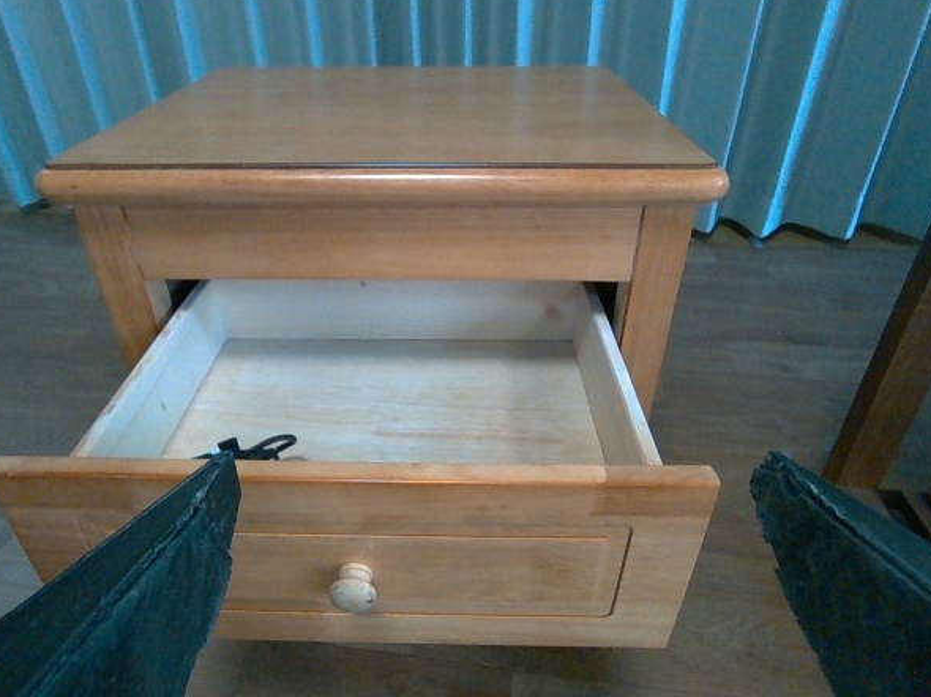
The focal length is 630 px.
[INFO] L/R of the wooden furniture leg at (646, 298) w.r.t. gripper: Right
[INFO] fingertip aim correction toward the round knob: Left by 5 centimeters and down by 22 centimeters
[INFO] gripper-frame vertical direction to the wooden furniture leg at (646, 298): Down
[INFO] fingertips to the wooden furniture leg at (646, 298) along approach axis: 35 centimeters
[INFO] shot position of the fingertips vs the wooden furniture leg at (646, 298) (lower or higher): Lower
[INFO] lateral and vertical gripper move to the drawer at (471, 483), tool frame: Right by 1 centimeter and down by 15 centimeters
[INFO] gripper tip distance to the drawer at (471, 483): 21 centimeters
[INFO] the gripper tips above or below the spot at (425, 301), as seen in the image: Below
